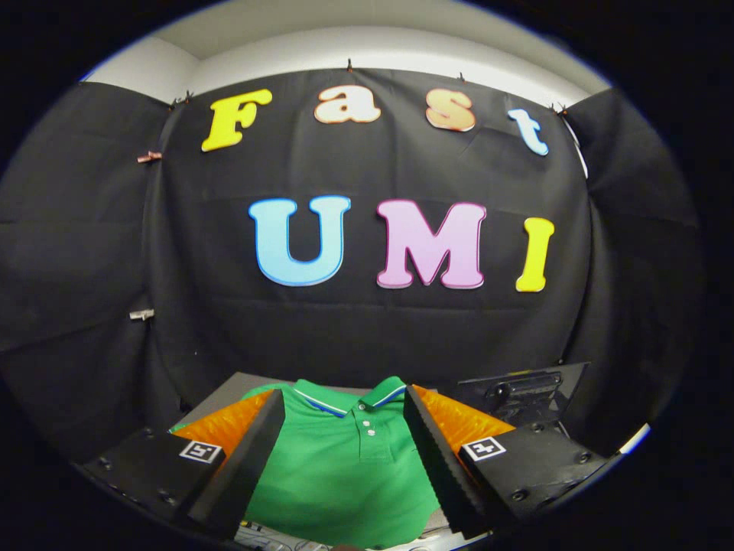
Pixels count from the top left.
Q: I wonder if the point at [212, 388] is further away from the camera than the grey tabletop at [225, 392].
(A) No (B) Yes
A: (B)
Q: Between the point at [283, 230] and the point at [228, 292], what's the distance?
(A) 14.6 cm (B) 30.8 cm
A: (B)
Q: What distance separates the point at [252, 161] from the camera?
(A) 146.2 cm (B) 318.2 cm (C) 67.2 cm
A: (C)
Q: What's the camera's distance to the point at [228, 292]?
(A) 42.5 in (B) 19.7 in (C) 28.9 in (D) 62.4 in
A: (C)
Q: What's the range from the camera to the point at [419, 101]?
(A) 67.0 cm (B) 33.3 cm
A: (A)
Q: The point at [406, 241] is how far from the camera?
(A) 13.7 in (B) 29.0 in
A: (B)
